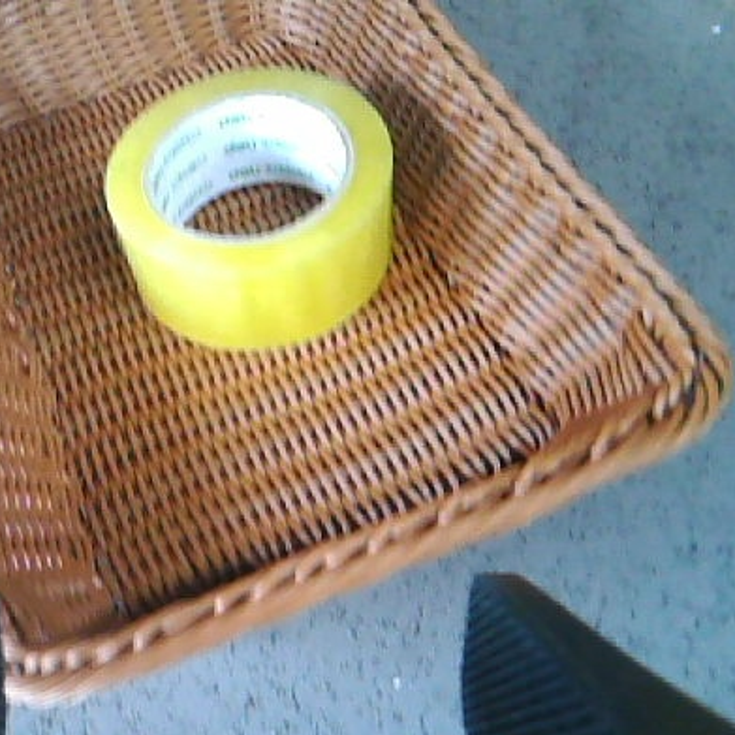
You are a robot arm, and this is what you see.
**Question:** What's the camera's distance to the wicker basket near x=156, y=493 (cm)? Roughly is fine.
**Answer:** 33 centimetres.

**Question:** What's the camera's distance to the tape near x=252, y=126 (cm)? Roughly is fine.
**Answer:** 38 centimetres.

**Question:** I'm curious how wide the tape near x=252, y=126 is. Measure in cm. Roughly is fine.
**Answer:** 10 centimetres.

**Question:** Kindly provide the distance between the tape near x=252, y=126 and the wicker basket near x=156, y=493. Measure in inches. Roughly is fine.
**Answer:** 6 inches.

